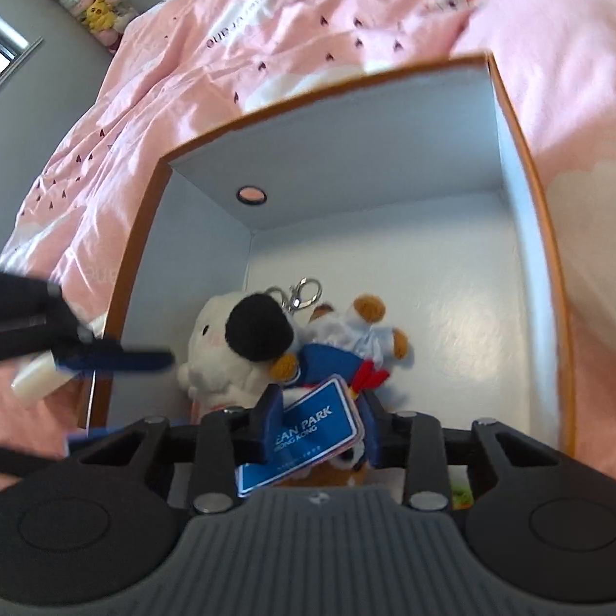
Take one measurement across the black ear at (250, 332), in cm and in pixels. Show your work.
True size: about 3.2 cm
Edge pixels: (228, 345), (284, 314)
Size in pixels = sqrt((284 - 228)^2 + (345 - 314)^2) = 64 px
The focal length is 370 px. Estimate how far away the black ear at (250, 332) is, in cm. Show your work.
Distance from the camera = focal length * true size / size in pixels = 370 * 3.2 / 64 = 18.5 cm
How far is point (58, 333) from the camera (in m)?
0.127
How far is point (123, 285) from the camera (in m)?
0.195
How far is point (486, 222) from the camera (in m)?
0.221
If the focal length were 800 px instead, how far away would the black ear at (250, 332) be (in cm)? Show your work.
Distance from the camera = focal length * true size / size in pixels = 800 * 3.2 / 64 = 40.0 cm
